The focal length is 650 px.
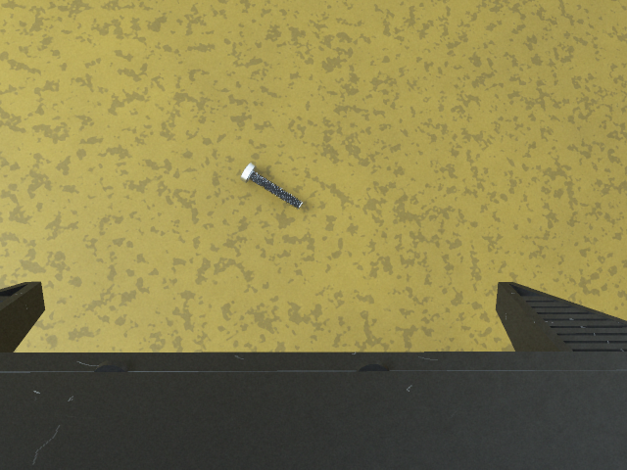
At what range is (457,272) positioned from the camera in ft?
0.814

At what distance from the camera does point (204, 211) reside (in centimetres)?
24.0

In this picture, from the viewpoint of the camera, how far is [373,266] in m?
0.244

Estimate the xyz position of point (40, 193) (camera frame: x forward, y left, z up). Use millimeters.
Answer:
(232, 96, 15)

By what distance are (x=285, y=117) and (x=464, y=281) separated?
95 millimetres

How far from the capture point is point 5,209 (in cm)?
22.9

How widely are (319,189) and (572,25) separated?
14.3 cm

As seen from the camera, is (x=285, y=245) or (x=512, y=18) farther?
(x=512, y=18)

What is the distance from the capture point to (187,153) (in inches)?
9.64

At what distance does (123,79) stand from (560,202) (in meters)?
0.180

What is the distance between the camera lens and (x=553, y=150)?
270mm

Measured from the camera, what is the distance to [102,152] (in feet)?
0.787

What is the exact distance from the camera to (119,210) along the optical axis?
0.771 ft

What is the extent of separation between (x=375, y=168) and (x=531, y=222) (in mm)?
67

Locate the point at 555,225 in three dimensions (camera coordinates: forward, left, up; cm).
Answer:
(26.0, -9.8, 0.4)

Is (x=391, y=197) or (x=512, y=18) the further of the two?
(x=512, y=18)

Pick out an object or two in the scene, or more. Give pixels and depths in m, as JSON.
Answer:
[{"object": "bolt", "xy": [268, 185], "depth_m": 0.240}]
